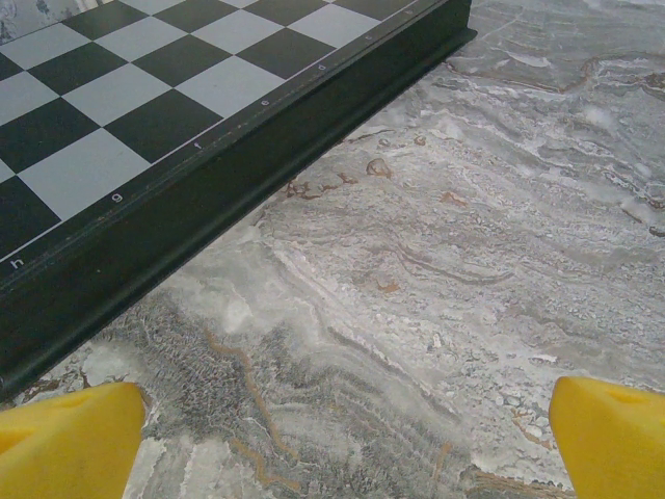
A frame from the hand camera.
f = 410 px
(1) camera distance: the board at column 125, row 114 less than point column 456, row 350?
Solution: Nope
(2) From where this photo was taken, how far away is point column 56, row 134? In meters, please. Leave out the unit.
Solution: 0.184
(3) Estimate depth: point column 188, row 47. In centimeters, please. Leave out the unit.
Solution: 22.7
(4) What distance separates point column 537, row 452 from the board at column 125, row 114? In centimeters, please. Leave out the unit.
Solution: 22.1
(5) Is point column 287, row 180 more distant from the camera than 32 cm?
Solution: Nope
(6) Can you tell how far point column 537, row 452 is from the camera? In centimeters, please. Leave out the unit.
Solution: 13.7
